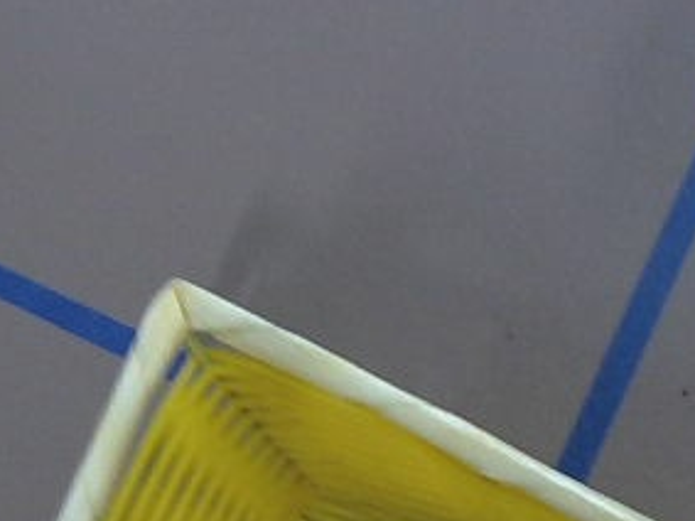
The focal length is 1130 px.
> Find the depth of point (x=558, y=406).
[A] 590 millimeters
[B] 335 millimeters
[B]
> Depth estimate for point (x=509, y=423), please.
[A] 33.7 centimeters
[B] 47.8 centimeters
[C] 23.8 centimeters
[A]
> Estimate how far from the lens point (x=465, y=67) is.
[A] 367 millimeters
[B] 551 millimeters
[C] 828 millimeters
[A]
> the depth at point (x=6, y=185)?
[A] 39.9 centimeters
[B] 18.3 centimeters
[A]
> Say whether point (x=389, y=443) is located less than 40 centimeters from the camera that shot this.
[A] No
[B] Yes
[B]
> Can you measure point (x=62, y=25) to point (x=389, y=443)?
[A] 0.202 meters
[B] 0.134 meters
[A]
